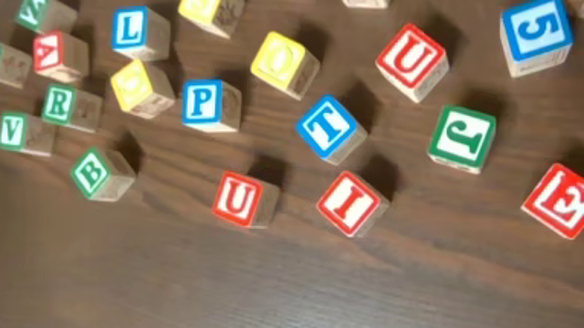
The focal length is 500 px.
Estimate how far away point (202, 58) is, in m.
0.375
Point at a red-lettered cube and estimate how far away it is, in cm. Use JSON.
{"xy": [566, 199], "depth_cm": 25.6}
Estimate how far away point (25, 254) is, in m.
0.437
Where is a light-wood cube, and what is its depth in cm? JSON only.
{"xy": [211, 6], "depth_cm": 34.1}
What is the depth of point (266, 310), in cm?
34.9
